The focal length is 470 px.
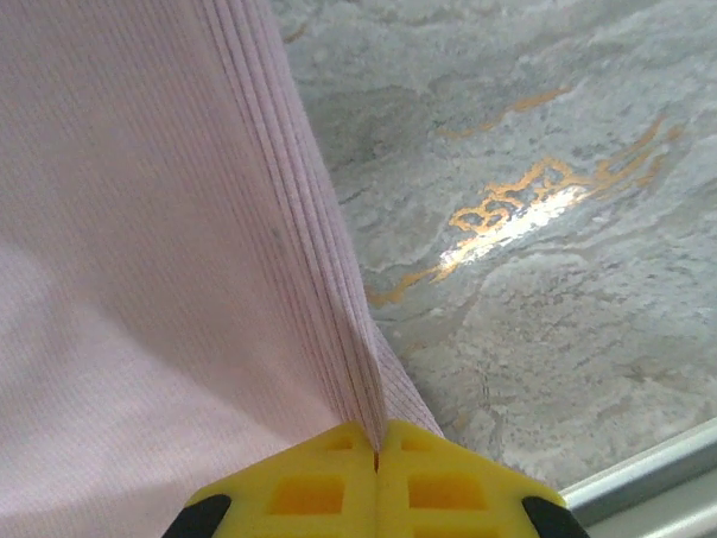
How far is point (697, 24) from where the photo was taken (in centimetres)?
9.0

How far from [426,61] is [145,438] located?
0.11 m

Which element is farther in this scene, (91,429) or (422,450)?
(91,429)

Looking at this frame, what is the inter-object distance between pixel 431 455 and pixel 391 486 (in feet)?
0.04

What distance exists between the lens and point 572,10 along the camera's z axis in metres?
0.09

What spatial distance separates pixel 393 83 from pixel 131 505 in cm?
12.0

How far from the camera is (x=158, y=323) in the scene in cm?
10.5

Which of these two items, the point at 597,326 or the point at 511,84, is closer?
the point at 511,84

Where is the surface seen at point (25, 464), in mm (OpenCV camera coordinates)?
(-79, 46, 111)

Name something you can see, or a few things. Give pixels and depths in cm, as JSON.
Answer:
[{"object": "cloth", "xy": [162, 285], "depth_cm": 10.1}]

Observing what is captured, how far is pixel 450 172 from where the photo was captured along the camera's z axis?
9.7cm

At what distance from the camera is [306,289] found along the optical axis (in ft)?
0.31

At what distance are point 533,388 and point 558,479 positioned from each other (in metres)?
0.03

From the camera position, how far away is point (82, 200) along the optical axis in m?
0.10

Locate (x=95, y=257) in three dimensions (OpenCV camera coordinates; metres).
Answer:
(-0.055, -0.003, 0.099)

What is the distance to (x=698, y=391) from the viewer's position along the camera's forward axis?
121 millimetres

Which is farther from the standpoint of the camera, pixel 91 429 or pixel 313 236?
pixel 91 429

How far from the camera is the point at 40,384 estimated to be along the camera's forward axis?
0.10 m
